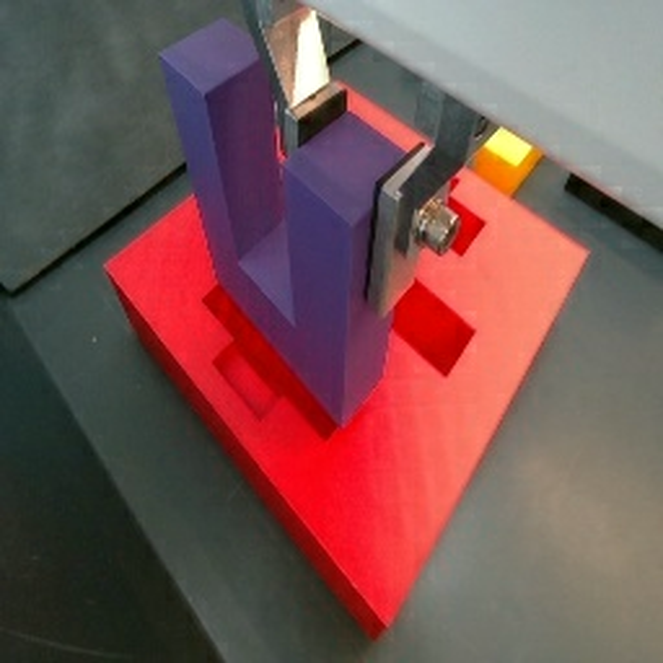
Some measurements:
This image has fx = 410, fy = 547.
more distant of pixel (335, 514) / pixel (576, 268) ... Pixel (576, 268)
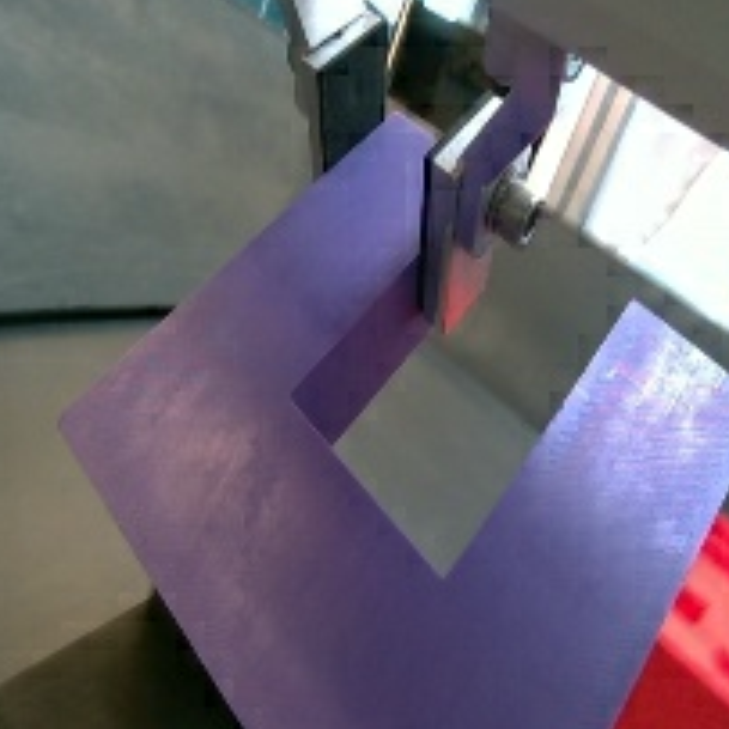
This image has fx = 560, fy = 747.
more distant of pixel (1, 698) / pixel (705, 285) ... Pixel (705, 285)
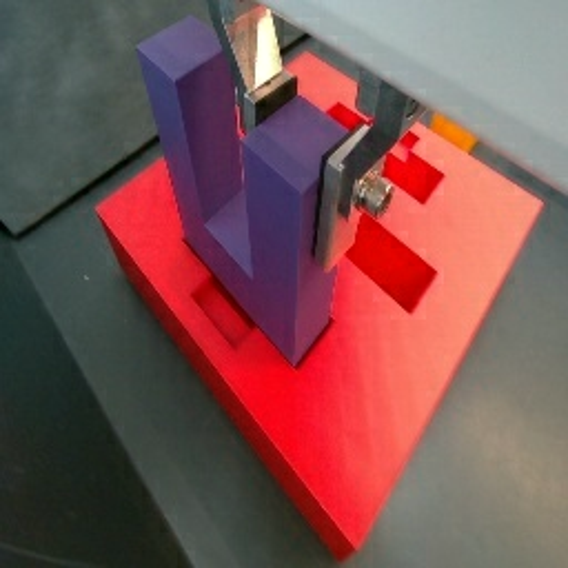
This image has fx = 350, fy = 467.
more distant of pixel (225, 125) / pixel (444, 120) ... Pixel (444, 120)
